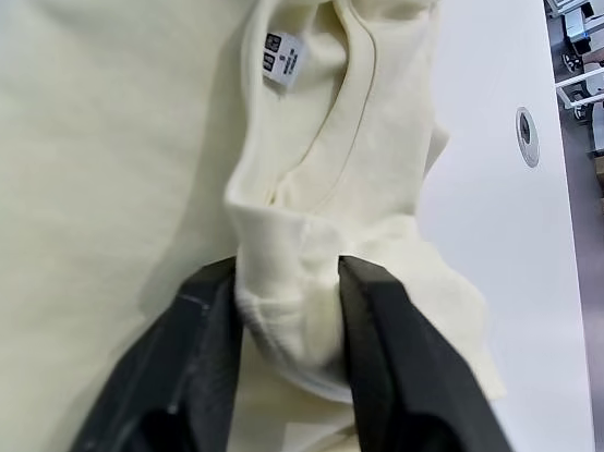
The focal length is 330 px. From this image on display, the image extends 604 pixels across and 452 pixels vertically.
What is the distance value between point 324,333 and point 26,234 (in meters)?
0.07

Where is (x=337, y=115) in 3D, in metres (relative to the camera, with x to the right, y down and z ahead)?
(0.013, -0.042, 0.129)

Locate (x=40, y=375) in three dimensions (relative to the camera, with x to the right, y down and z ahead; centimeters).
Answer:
(-5.8, 3.3, 7.1)

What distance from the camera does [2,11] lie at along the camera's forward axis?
7.5 cm

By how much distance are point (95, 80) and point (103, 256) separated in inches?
1.78

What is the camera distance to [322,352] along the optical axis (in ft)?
0.25

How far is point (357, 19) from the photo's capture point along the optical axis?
13.7 cm

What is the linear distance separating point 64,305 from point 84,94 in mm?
52

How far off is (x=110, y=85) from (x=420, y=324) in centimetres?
9.6

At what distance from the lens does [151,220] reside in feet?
0.30

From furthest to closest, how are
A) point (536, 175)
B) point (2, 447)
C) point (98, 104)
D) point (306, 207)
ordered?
point (536, 175)
point (306, 207)
point (98, 104)
point (2, 447)

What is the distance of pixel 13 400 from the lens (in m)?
0.07

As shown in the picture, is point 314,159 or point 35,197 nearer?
point 35,197

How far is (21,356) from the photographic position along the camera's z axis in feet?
0.23

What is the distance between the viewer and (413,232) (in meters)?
0.15

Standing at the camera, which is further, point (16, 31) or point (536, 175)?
point (536, 175)

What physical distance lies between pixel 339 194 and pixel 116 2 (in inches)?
3.45

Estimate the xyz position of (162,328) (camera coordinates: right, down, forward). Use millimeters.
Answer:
(-27, 20, 62)

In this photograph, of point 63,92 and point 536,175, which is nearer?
point 63,92

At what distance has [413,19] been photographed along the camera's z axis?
0.518 ft

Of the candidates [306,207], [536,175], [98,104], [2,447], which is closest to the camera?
[2,447]

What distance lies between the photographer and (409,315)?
0.214 ft

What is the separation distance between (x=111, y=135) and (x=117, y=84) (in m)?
0.01
